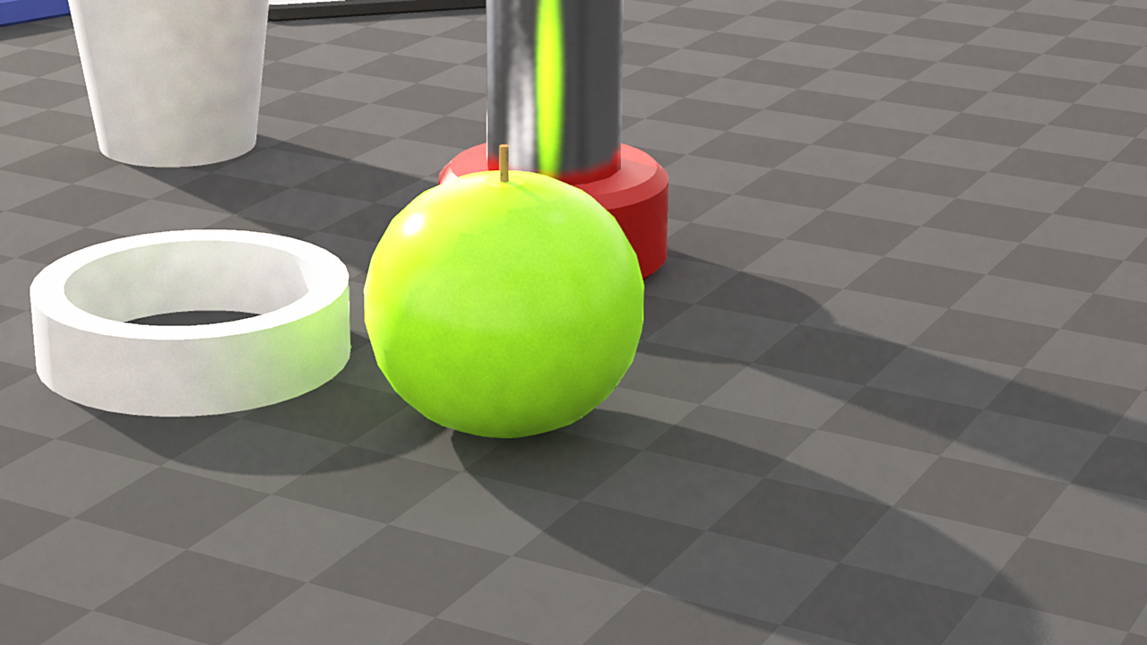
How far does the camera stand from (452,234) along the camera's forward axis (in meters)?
0.62

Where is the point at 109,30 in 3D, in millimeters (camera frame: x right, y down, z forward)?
(-174, -110, 862)

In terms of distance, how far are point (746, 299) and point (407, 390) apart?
0.533ft

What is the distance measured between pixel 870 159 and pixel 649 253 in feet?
0.56

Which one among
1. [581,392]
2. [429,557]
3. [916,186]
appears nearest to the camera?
[429,557]

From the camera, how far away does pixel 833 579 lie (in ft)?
1.88

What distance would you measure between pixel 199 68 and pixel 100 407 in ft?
0.77

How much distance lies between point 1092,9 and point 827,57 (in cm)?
17.1

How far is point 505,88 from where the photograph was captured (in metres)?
0.75

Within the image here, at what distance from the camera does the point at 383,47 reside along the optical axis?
3.465 ft

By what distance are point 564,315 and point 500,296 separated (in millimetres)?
18

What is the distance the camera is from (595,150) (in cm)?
75.3

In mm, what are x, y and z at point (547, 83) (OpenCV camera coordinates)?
(-8, -77, 740)

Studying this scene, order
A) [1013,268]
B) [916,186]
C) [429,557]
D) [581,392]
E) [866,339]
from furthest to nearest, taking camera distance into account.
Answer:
[916,186] > [1013,268] > [866,339] > [581,392] > [429,557]

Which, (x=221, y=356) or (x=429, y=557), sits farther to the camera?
(x=221, y=356)

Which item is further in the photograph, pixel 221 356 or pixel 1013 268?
pixel 1013 268

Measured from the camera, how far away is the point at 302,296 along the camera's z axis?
2.373ft

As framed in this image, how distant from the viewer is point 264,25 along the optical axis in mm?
892

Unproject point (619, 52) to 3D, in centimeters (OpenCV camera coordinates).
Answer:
(1.5, -8.8, 75.3)

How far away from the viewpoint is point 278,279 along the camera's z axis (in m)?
0.73

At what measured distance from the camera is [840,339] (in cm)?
72.3

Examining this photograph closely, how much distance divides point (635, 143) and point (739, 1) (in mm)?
252

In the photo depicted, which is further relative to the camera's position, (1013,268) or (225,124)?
(225,124)
